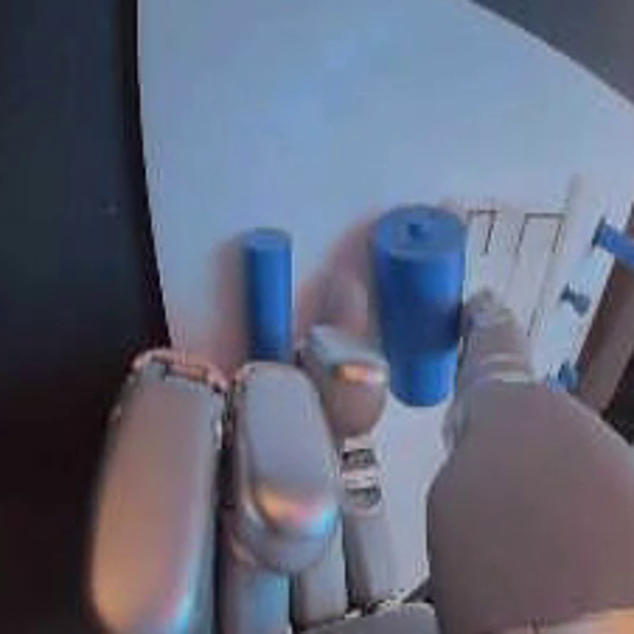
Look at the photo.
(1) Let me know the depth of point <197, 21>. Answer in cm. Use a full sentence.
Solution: Seen from the camera, point <197, 21> lies at a depth of 8.6 centimeters.
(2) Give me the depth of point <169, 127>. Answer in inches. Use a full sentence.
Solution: In camera coordinates, point <169, 127> has a depth of 3.7 inches.
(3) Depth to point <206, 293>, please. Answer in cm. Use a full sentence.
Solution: Along the camera's viewing axis, point <206, 293> is 11.5 centimeters out.
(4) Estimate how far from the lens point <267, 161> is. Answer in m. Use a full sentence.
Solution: Along the camera's viewing axis, point <267, 161> is 0.110 meters out.
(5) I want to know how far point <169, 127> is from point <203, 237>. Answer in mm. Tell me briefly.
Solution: Straight-line distance, point <169, 127> to point <203, 237>: 26 millimeters.
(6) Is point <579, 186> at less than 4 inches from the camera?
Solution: Nope.
